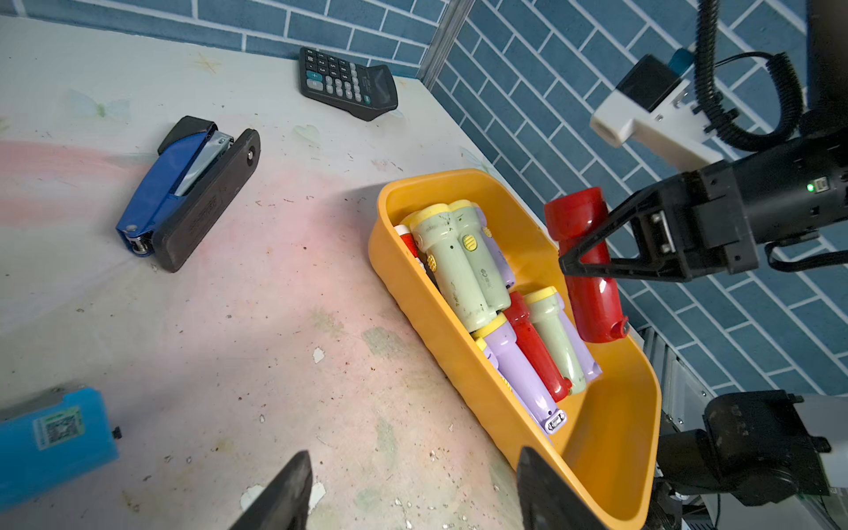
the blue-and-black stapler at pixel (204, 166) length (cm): 12.9
